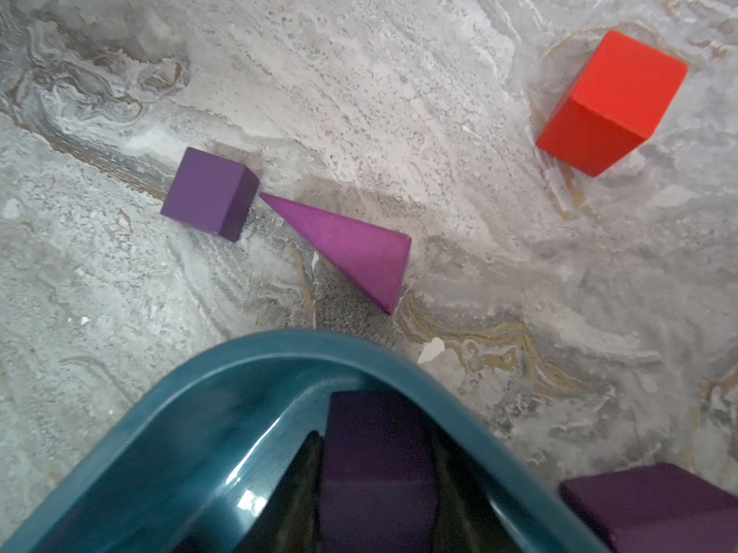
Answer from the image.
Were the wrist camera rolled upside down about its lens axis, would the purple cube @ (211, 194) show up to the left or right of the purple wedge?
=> right
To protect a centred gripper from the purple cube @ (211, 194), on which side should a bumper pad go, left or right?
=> left
